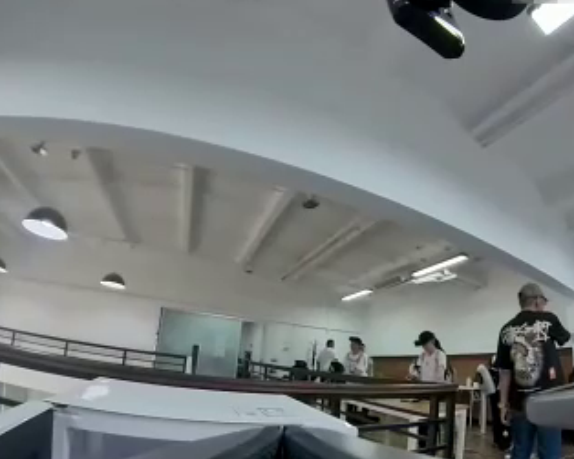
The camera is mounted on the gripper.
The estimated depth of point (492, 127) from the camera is 2.52 m.
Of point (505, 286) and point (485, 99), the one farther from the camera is point (505, 286).
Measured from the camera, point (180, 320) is 4.93 m away.
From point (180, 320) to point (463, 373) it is 5.49 m.
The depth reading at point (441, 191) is 2.09 m.
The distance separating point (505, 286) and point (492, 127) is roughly 3.12 m.
